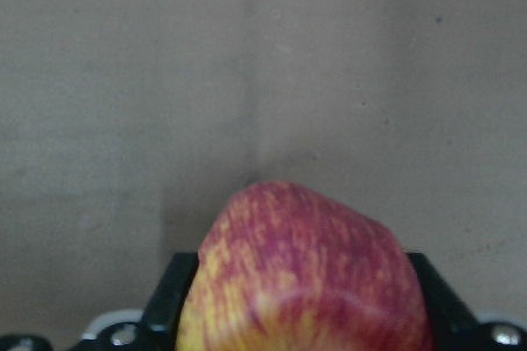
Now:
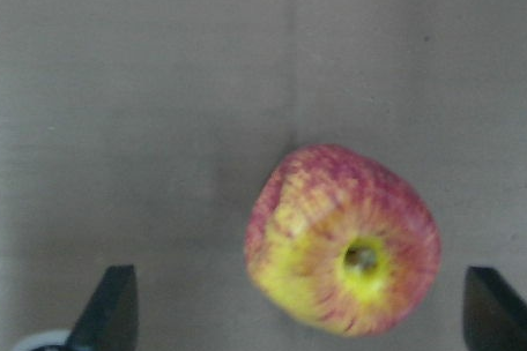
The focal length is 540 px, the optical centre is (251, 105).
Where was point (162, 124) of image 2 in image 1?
[65, 146]
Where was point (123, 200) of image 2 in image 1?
[11, 255]
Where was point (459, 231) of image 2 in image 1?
[486, 285]
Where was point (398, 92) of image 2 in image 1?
[400, 96]
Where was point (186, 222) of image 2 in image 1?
[104, 284]
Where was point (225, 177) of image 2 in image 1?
[158, 219]
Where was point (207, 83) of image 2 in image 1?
[128, 87]
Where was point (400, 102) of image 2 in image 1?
[403, 109]
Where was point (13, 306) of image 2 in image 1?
out of view
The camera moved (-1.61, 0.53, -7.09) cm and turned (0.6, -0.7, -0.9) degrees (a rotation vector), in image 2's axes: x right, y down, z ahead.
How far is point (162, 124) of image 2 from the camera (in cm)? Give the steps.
Same point in image 1: (65, 146)
Lens distortion: small
Without the rotation = (65, 146) rotated by (-0.6, 0.7, 0.9) degrees = (72, 149)
Disparity in x = 72 - 162 = -90 px
Pixels from centre = 72 - 251 = -179 px
Depth = (focal length * move right - pixels from centre * move ahead) / disparity = (540 * (-1.61) - (-179) * (-7.09)) / (-90) = (-869.4 - 1269.11) / (-90) = -2138.51 / (-90) = 23.8 cm
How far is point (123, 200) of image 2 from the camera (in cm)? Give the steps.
Same point in image 1: (11, 255)
Lens distortion: small
Without the rotation = (11, 255) rotated by (-0.6, 0.7, 0.9) degrees = (16, 257)
Disparity in x = 16 - 123 = -107 px
Pixels from centre = 16 - 251 = -235 px
Depth = (focal length * move right - pixels from centre * move ahead) / disparity = (540 * (-1.61) - (-235) * (-7.09)) / (-107) = (-869.4 - 1666.15) / (-107) = -2535.55 / (-107) = 23.7 cm
